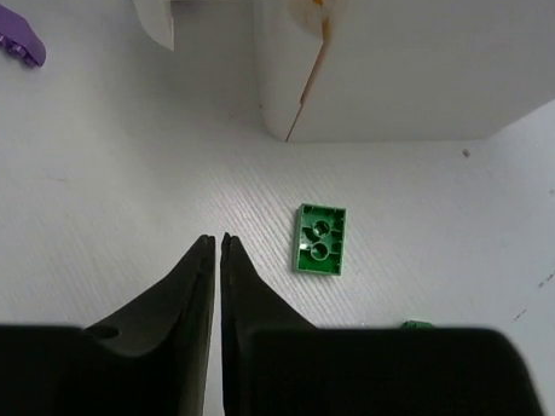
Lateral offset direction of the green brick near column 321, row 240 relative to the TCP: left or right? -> Right
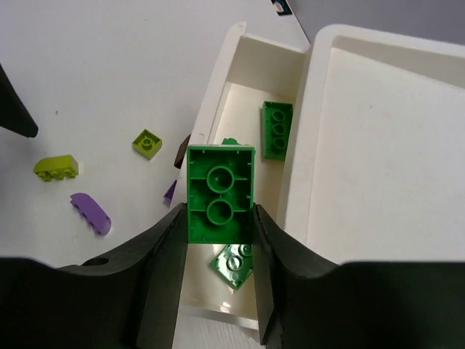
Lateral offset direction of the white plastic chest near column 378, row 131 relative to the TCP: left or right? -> Right
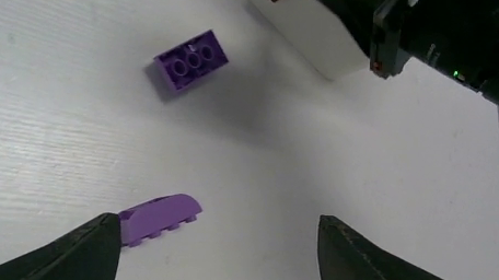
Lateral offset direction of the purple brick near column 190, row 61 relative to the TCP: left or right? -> Left
